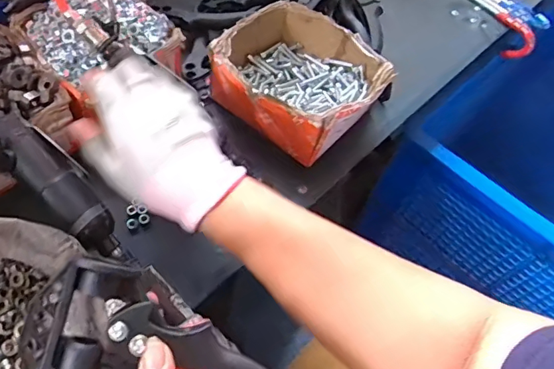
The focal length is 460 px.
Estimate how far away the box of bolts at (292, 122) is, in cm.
52.2
